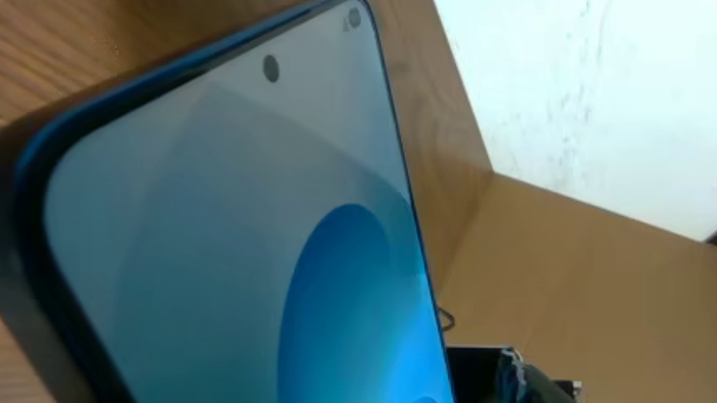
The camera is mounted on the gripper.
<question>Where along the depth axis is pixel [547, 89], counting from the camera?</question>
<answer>58.2 centimeters</answer>
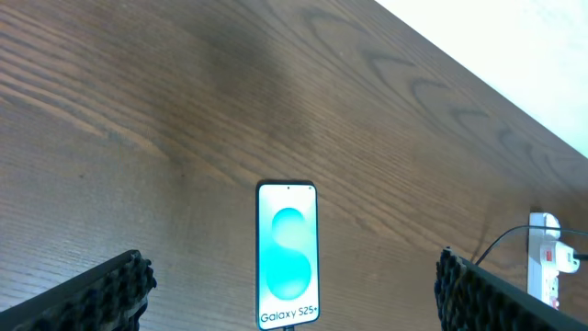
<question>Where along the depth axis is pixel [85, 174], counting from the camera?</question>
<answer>26.8 centimeters</answer>
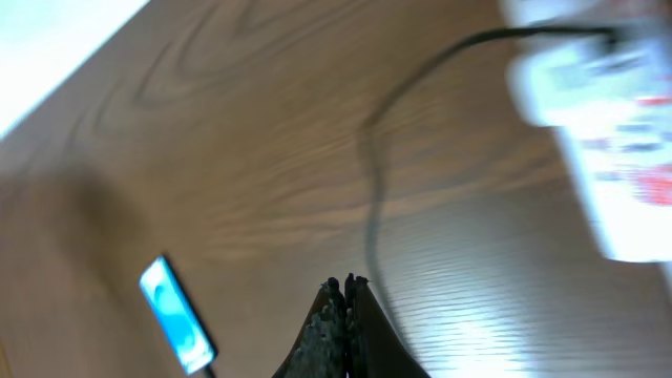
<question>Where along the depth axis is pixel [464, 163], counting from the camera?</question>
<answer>28.4 centimeters</answer>
